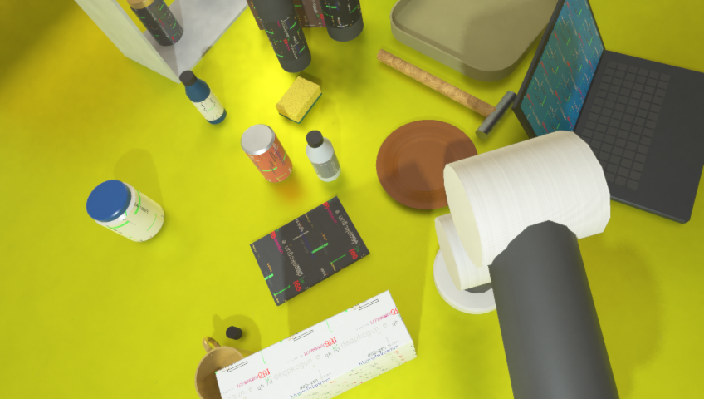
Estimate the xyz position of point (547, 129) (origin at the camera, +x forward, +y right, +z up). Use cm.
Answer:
(71.3, 33.4, 12.0)

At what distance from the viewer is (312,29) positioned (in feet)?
3.330

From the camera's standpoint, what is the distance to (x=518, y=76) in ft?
2.850

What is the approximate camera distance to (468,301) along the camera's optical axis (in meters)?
0.672

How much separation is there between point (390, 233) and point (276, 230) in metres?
0.218

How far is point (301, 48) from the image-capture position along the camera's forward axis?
0.920 meters

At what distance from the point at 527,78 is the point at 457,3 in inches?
16.17

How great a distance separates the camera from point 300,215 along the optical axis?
2.686 ft

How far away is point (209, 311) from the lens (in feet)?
2.525

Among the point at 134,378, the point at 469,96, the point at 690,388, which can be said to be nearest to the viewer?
the point at 690,388

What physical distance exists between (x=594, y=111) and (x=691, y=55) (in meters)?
0.242

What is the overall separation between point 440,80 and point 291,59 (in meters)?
0.330

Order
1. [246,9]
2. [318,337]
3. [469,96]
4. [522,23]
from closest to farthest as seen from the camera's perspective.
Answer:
[318,337] → [469,96] → [522,23] → [246,9]

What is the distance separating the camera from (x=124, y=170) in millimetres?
932

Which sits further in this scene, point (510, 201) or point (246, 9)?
point (246, 9)

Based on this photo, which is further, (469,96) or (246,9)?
(246,9)

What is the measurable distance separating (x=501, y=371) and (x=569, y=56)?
555mm

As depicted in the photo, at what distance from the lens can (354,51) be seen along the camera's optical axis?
3.168ft

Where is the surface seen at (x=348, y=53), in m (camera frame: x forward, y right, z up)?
(0.966, -0.009, 0.338)

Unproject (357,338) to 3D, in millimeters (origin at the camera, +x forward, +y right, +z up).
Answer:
(434, 6, -145)

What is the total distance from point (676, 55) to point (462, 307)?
677 mm

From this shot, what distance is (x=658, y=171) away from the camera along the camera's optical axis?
73.1 centimetres
